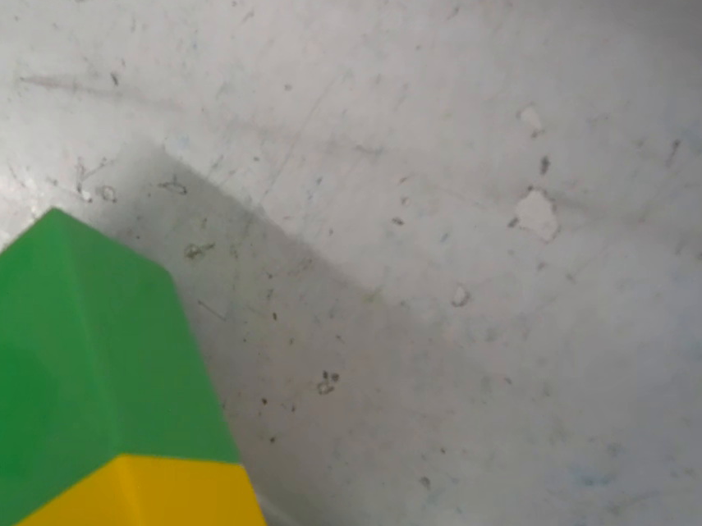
Query: depth from camera for point (x=447, y=179)
(A) 10.6 cm (B) 16.6 cm
Result: (A)
Query: Do you think point (x=404, y=500) or point (x=33, y=380) is closer to the camera?
(A) point (x=33, y=380) (B) point (x=404, y=500)
Result: (A)
Query: How far would I have to move to get from point (x=447, y=179) to point (x=233, y=140) in a straight line?
(A) 3.9 cm (B) 2.5 cm
Result: (A)
Query: nearer the camera? point (x=52, y=253) or point (x=233, y=140)
(A) point (x=233, y=140) (B) point (x=52, y=253)
Result: (B)
Query: what depth is point (x=89, y=497) at
(A) 17.1 cm (B) 6.2 cm (C) 10.3 cm (D) 28.3 cm
Result: (B)
Query: Length of the straight line joining point (x=519, y=217) and point (x=52, y=253)?
(A) 3.8 cm (B) 1.8 cm (C) 0.9 cm (D) 8.0 cm
Result: (D)
